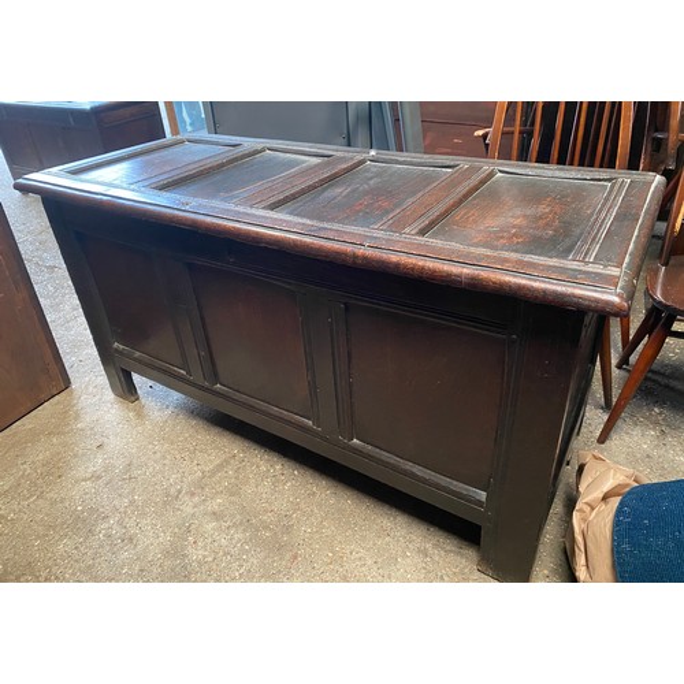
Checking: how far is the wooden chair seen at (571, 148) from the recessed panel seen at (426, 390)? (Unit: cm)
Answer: 80
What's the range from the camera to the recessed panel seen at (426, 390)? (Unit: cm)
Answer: 141
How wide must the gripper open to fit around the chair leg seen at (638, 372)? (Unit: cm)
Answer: 3
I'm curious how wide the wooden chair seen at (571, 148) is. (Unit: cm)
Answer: 37
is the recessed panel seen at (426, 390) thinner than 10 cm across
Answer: no
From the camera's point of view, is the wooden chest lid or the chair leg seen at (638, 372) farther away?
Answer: chair leg
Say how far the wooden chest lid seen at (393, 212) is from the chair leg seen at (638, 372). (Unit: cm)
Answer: 75
